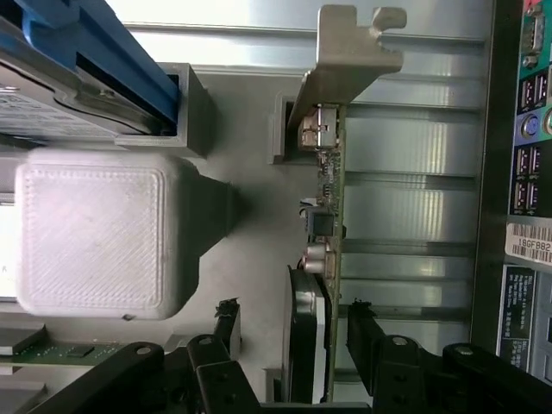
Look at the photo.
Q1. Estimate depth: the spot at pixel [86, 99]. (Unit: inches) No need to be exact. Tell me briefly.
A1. It's about 4 inches away.

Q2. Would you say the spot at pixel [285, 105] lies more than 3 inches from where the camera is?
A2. yes

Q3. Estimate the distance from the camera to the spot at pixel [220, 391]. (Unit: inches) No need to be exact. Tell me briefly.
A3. About 3 inches from the camera.

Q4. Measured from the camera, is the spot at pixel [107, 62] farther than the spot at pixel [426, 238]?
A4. no

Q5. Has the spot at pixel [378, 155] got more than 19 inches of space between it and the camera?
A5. no

